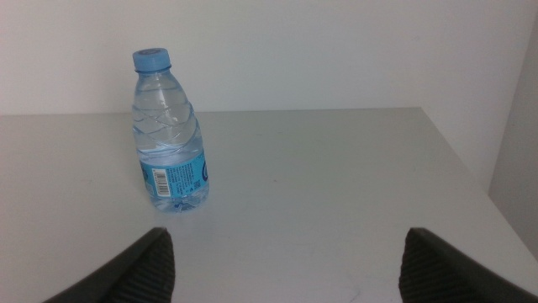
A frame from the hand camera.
pointing at the cap: required horizontal and vertical move
In metres, please. 0.109 to the left, then 0.034 up
right of the claw: the bottle? Write 1 for yes and 0 for no. 0
How far away along the pointing direction is the printed label from the gripper fingertips (metres)? 0.250
How far must you still advance to be level with the bottle (metres)? 0.246
Lateral offset, tool tip to the printed label (metres)? 0.102 to the left
Project the fingertip-to-cap vector onto the approach axis: how long is it (metres)? 0.240
